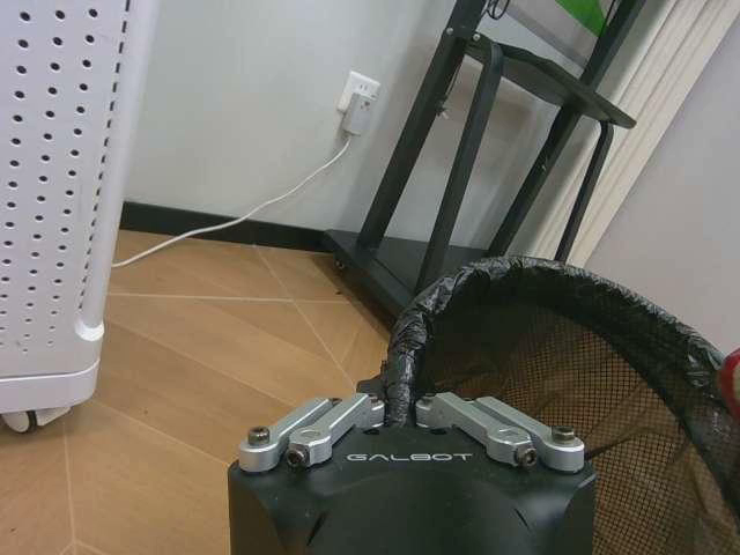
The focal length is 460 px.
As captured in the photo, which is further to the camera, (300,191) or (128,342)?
(300,191)

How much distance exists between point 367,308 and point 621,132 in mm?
986

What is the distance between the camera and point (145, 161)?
859 mm

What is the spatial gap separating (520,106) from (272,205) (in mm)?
771

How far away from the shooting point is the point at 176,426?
54.6 centimetres

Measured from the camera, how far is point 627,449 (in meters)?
0.26

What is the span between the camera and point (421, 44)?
3.358 ft

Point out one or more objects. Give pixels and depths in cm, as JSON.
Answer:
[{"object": "trash bin", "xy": [555, 348], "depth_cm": 27.6}]

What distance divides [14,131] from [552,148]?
126.3cm

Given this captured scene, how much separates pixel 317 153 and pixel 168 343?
0.56 m

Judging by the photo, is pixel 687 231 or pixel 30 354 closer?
pixel 30 354

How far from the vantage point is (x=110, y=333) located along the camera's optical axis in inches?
25.19

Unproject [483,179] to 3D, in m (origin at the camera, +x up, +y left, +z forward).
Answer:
(0.314, -0.339, 1.381)

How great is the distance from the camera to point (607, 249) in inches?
64.95

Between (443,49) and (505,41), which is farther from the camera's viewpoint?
(505,41)

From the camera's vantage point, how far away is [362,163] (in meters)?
1.12

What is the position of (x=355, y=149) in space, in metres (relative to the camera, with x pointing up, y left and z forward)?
(0.319, 0.040, 1.087)

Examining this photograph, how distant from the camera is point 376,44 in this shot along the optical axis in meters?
0.97
